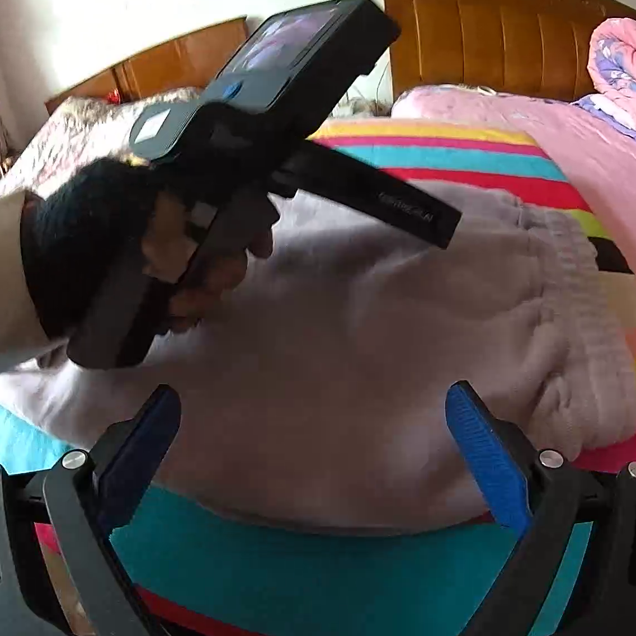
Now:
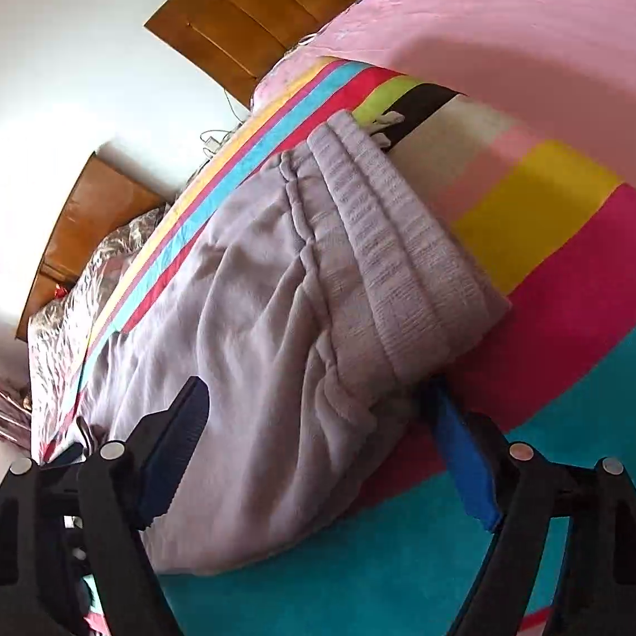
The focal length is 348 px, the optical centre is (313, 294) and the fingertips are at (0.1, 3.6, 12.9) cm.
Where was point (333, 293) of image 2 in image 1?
[569, 355]
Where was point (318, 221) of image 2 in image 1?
[550, 286]
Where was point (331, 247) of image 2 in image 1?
[564, 317]
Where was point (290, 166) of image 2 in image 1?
[528, 219]
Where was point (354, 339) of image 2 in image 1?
[581, 399]
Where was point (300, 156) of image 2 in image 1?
[535, 218]
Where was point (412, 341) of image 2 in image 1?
[612, 425]
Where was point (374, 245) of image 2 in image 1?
[597, 344]
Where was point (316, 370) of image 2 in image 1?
[554, 401]
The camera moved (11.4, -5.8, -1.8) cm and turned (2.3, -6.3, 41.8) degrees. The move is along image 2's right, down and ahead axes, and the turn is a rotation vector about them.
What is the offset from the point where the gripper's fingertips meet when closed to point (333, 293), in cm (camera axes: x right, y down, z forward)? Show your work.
In image 1: (569, 355)
Lens distortion: too large to triangulate
Depth ≈ 14.6 cm
Right of the camera = (x - centre x) * depth / focal length = (333 - 313) * 14.6 / 348 = 0.8 cm
Down from the camera = (y - centre y) * depth / focal length = (293 - 294) * 14.6 / 348 = 0.0 cm
From the fingertips = (right, down, depth) - fingertips = (0.8, 0.0, 14.6) - (0.1, 3.6, 12.9) = (0.7, -3.6, 1.7) cm
Between the fingers? no
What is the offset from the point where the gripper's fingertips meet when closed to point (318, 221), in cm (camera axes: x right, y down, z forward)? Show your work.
In image 1: (550, 286)
Lens distortion: too large to triangulate
Depth ≈ 18.0 cm
Right of the camera = (x - centre x) * depth / focal length = (318 - 313) * 18.0 / 348 = 0.3 cm
Down from the camera = (y - centre y) * depth / focal length = (221 - 294) * 18.0 / 348 = -3.8 cm
From the fingertips = (right, down, depth) - fingertips = (0.3, -3.8, 18.0) - (0.1, 3.6, 12.9) = (0.2, -7.4, 5.1) cm
Between the fingers? no
